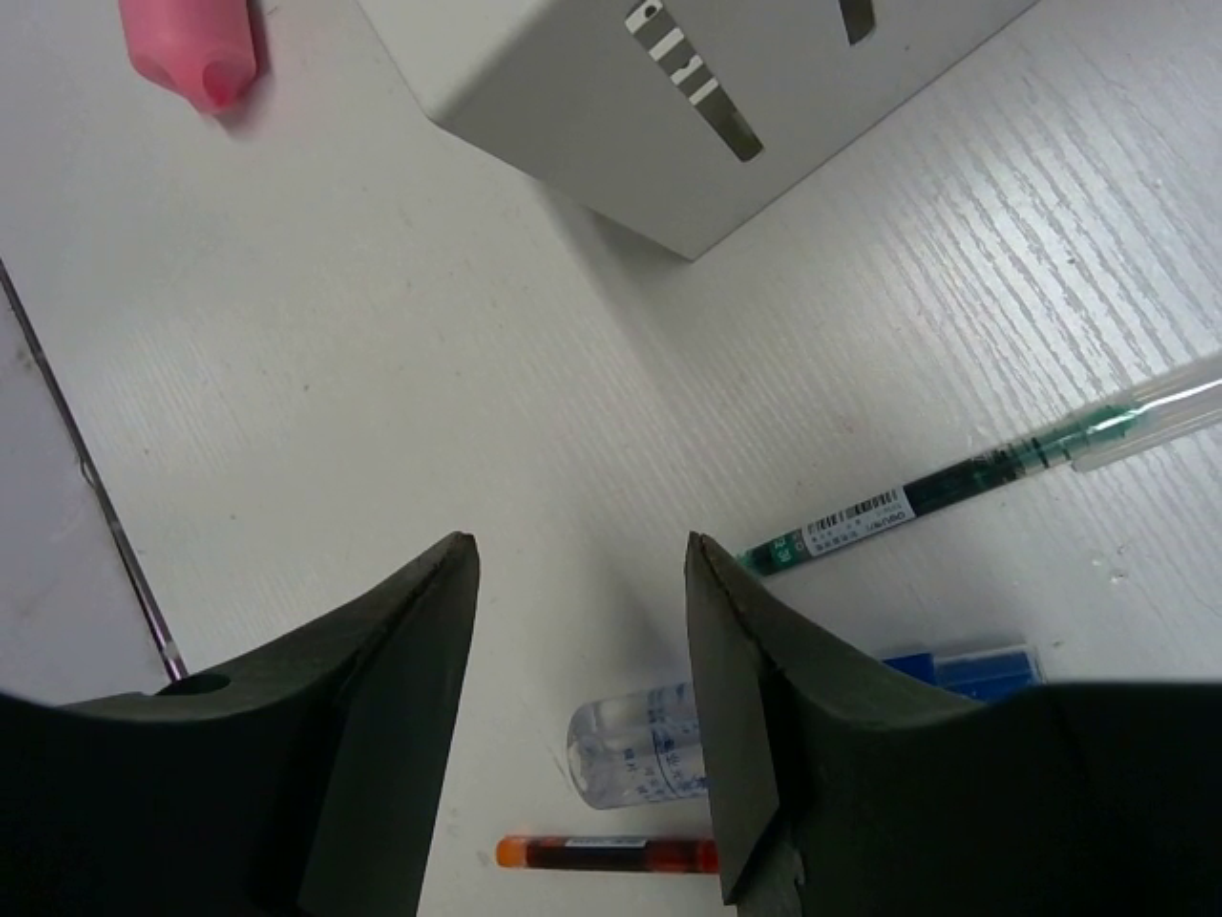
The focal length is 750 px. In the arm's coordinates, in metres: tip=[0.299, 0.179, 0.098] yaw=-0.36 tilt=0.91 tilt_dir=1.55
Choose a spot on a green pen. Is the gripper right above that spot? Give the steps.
Green pen: pixel (1173, 405)
Spot straight below the gripper: (705, 512)
Error right in the image ≈ 0.117 m
Error up in the image ≈ 0.031 m
Image right, in the arm's axes = (cos(yaw), sin(yaw)) = (cos(-0.36), sin(-0.36)) = (0.936, -0.352)
Image up, in the arm's axes = (-sin(yaw), cos(yaw)) = (0.352, 0.936)
Move = error right × image right + error up × image up = 0.117 × (0.936, -0.352) + 0.031 × (0.352, 0.936) = (0.120, -0.012) m
Goal = tip + move = (0.299, 0.179) + (0.120, -0.012) = (0.419, 0.167) m
Length of the move = √(0.120² + (-0.012)²) = 0.121 m
Lined up (within 0.02 m)? 0.121 ≥ 0.02, so no
